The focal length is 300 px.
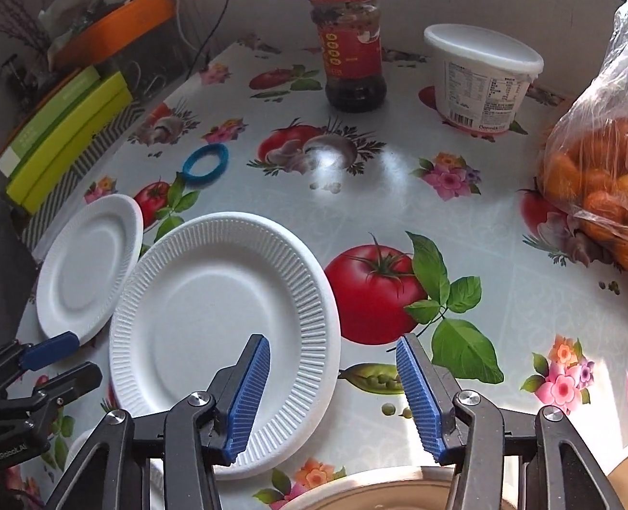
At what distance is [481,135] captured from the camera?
0.789 feet

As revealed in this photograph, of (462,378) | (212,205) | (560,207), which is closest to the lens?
(462,378)

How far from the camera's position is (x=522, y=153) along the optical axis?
22.1 centimetres

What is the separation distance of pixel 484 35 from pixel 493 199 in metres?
0.178

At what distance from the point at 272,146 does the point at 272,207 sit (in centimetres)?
8.2

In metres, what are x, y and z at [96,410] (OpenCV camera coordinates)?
(-0.185, 0.127, 0.172)

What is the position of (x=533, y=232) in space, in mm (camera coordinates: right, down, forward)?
(165, -19, 179)

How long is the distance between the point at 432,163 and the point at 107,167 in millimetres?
390

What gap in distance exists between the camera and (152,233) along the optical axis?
252 millimetres

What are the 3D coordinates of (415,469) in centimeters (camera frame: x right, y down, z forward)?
(3.7, 8.0, 8.5)

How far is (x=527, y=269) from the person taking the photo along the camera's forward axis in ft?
0.545

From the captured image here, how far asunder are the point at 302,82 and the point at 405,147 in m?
0.195

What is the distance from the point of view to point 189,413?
0.069 m

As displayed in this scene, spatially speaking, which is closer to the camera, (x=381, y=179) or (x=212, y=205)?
(x=381, y=179)

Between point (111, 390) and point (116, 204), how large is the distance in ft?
0.645

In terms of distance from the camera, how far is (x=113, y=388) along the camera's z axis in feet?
0.544

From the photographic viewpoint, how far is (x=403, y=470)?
8.6 centimetres

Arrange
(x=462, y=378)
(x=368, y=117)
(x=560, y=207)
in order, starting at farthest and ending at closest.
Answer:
(x=368, y=117)
(x=560, y=207)
(x=462, y=378)

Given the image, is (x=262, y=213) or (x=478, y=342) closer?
(x=478, y=342)

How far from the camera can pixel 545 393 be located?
123 mm

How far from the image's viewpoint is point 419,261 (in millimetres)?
186

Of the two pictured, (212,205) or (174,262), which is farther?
(212,205)

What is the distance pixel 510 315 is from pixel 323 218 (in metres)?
0.148
